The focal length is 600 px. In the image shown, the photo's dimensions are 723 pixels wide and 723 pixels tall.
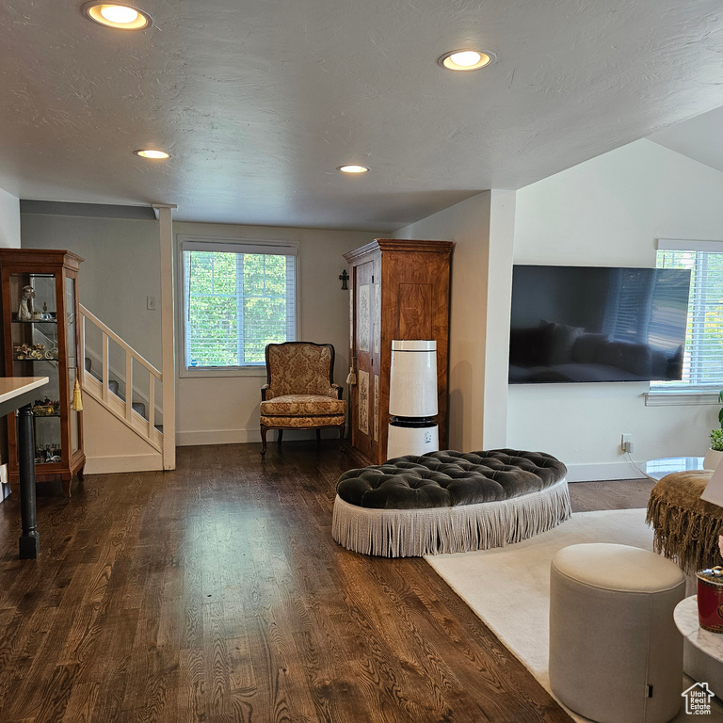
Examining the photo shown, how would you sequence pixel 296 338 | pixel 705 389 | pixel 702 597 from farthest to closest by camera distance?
pixel 296 338 → pixel 705 389 → pixel 702 597

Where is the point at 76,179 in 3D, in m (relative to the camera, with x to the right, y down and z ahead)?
(-1.96, -1.25, 4.14)

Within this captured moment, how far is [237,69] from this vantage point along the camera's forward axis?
2.20 metres

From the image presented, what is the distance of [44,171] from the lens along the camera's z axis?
12.9 feet

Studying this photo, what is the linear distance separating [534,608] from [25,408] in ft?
8.77

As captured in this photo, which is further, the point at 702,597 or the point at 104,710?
the point at 104,710

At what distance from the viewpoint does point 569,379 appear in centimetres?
484

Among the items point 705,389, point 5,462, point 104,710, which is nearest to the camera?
point 104,710

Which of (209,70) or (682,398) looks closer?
(209,70)

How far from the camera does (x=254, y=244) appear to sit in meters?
6.44

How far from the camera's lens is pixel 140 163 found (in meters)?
3.67

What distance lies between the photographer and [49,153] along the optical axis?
3.48m

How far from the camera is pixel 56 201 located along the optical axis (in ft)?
18.2

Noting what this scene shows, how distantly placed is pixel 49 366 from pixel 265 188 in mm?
2099

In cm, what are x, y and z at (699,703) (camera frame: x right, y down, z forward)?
(113, 114, 201)

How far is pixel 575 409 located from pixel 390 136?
9.70ft

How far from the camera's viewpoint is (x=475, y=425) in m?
4.54

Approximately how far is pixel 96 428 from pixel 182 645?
3123 millimetres

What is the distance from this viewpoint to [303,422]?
18.8 feet

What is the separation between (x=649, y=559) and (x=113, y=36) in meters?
2.47

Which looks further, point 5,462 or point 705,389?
point 705,389

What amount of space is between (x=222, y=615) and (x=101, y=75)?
226cm

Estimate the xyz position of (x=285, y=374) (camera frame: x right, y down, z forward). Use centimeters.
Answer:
(-80, 13, 632)
